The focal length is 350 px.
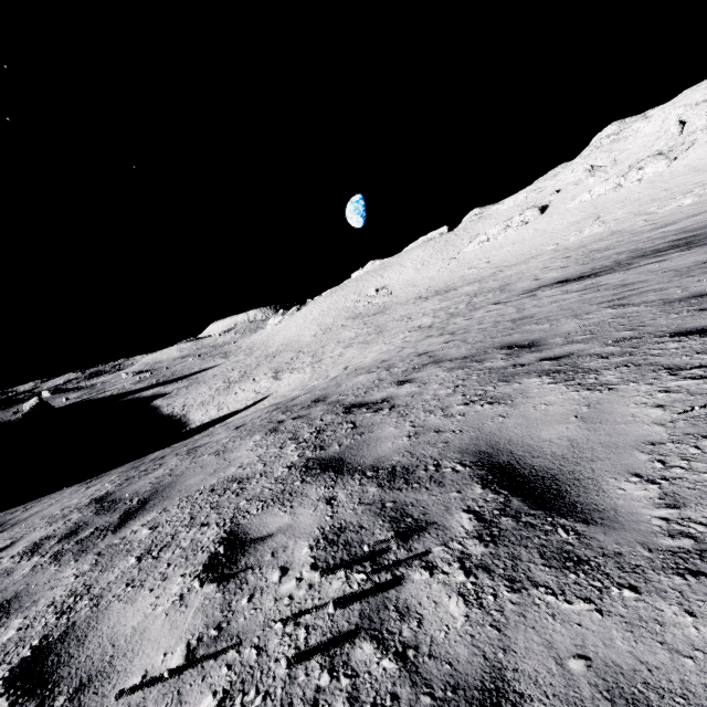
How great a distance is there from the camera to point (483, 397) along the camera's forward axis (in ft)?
12.5

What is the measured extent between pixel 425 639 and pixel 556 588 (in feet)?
1.79

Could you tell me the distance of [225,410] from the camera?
35.6 m

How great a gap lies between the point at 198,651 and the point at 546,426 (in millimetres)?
2567

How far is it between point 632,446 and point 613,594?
114 cm

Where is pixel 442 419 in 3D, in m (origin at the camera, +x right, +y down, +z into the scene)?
(0.90, 0.67, 3.58)

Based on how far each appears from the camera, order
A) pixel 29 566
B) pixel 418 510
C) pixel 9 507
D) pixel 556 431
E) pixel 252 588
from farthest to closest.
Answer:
pixel 9 507, pixel 29 566, pixel 556 431, pixel 418 510, pixel 252 588

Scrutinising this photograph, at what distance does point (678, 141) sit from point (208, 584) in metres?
62.0

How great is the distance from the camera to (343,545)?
6.76 feet

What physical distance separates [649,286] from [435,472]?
774cm

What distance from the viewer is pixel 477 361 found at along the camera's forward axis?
567 cm

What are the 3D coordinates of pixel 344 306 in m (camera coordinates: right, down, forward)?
(-1.83, -9.14, 68.81)

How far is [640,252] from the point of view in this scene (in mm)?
18000

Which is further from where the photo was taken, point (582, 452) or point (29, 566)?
point (29, 566)

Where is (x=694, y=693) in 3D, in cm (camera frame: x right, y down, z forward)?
(92, 92, 95)

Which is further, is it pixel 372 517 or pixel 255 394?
pixel 255 394

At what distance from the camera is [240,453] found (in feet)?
16.5

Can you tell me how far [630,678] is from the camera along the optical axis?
103 centimetres

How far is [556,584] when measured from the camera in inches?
54.9

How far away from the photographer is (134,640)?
1.83 m

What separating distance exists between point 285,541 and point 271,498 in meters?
0.80

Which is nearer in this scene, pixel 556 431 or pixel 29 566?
pixel 556 431

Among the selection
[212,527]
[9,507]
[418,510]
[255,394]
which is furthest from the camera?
[255,394]
